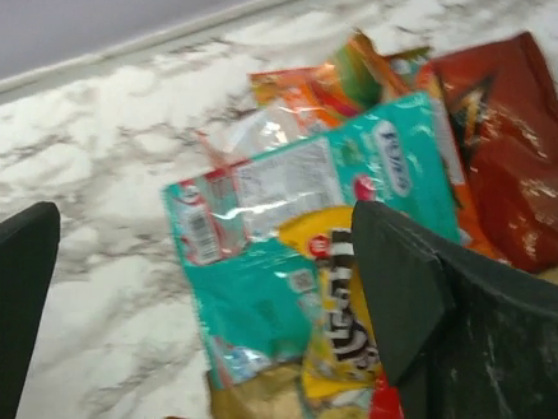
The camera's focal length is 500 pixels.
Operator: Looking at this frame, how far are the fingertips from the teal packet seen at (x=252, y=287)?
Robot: 163 millimetres
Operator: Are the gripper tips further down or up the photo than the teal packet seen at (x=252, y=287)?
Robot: up
